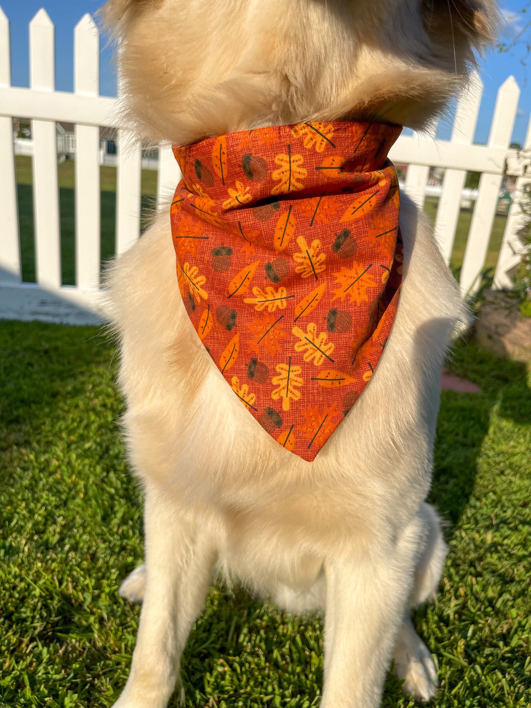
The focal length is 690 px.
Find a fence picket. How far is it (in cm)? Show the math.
Position in the image: (45, 156)
Opposite edges: (40, 10), (49, 286)
Size in pixels = sqrt((49 - 40)^2 + (286 - 10)^2) = 276 px
Real size ≈ 88.0 cm
Depth = focal length * real size / size in pixels = 690 * 88.0 / 276 = 220.0 cm
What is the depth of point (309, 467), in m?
0.970
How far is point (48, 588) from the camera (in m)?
1.235
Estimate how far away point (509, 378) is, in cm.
218.3
